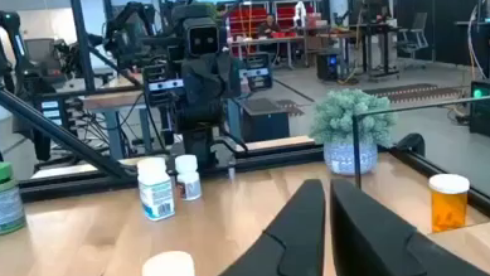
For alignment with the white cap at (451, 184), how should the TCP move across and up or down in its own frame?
Move 173 mm to the right and 174 mm down.
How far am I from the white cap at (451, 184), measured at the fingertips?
The white cap at (451, 184) is 410 mm away.
